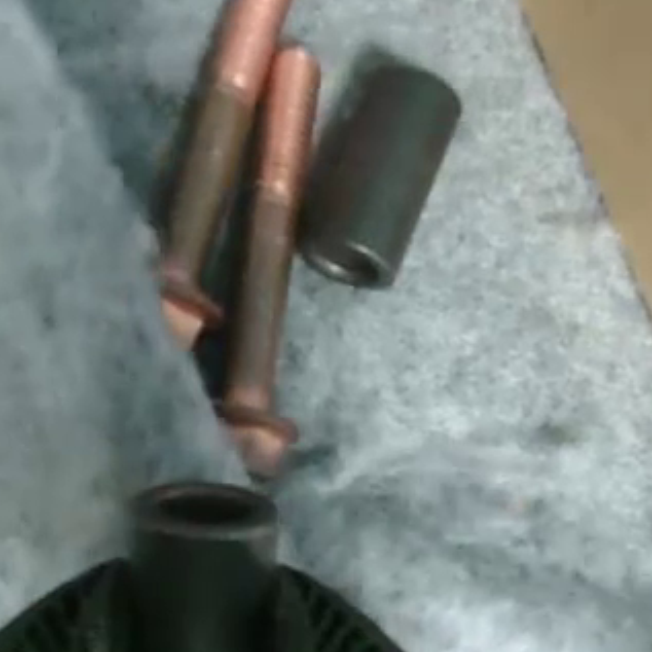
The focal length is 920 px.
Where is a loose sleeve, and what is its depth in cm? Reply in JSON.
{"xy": [381, 171], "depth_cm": 15.6}
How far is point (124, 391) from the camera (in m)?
0.155
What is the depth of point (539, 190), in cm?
17.8
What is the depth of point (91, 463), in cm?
15.3
